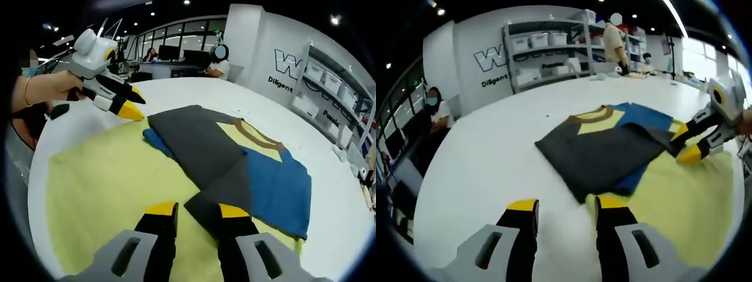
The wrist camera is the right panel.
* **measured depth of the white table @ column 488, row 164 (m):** 0.21
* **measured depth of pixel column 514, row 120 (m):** 0.38
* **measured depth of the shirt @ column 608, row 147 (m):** 0.21
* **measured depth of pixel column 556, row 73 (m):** 2.17
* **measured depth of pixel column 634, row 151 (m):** 0.19
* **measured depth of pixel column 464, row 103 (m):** 1.68
